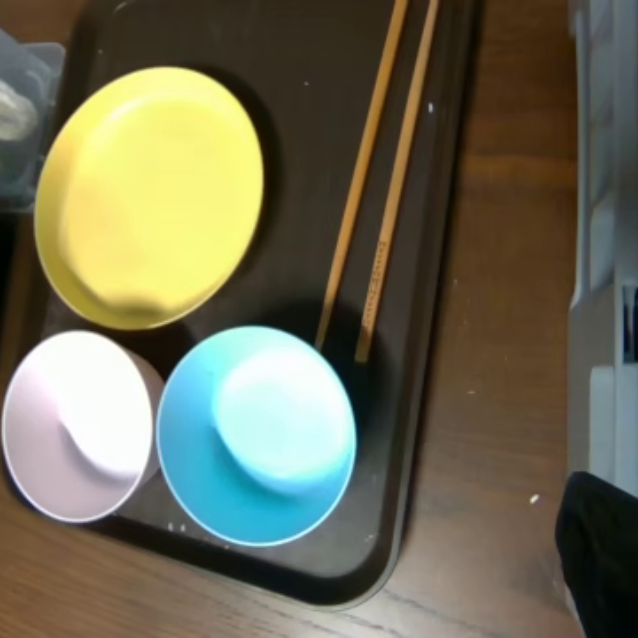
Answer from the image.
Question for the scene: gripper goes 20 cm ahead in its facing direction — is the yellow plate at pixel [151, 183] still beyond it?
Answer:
Yes
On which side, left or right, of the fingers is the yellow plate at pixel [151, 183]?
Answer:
Left
